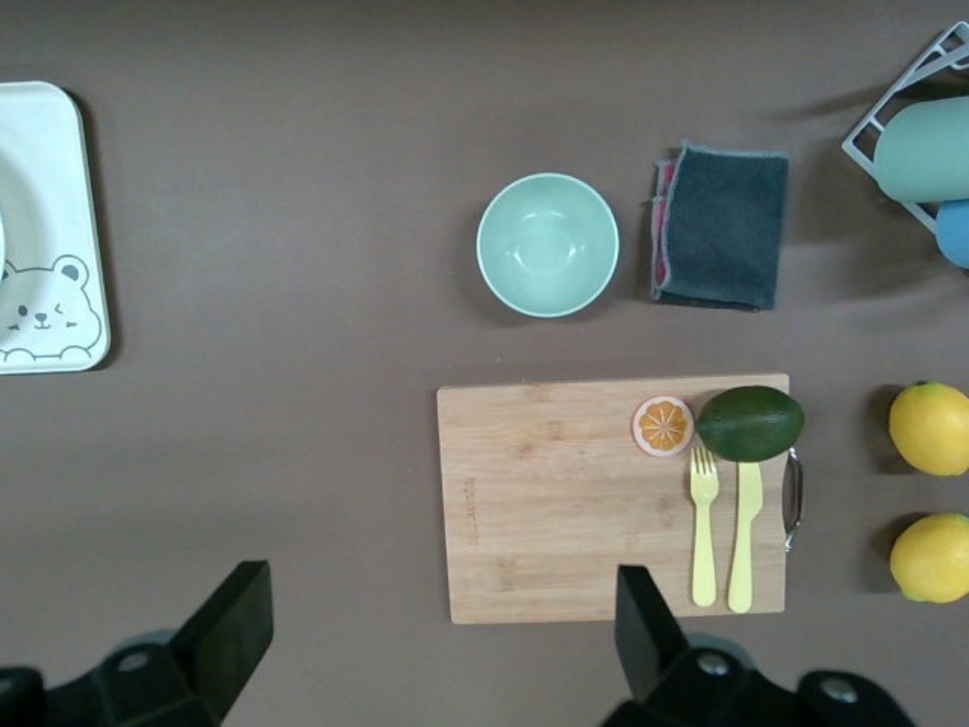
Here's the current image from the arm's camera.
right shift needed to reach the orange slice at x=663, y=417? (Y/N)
Y
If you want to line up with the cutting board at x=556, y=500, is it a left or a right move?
Right
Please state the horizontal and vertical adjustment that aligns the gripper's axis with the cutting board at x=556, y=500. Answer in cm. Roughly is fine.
8 cm right, 12 cm down
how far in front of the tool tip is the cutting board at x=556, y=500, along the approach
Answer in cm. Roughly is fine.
39 cm
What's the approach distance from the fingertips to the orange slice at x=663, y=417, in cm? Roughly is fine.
38 cm
